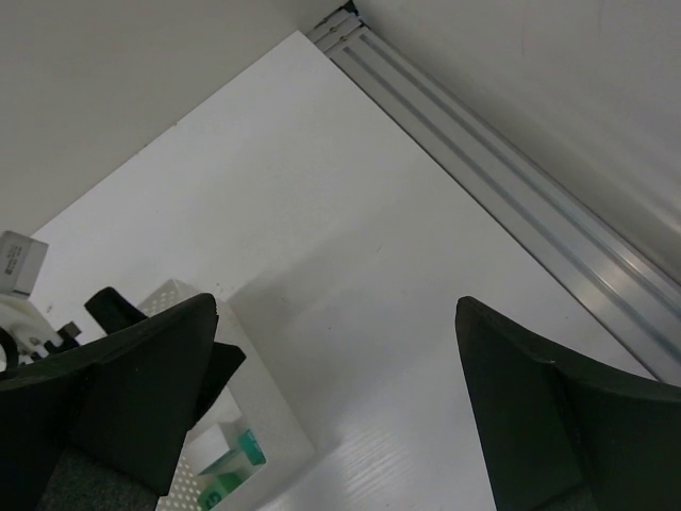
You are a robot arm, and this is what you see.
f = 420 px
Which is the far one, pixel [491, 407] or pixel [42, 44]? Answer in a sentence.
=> It would be pixel [42, 44].
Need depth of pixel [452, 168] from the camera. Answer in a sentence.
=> It's about 47.7 centimeters away.
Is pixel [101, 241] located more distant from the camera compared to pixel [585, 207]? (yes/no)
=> Yes.
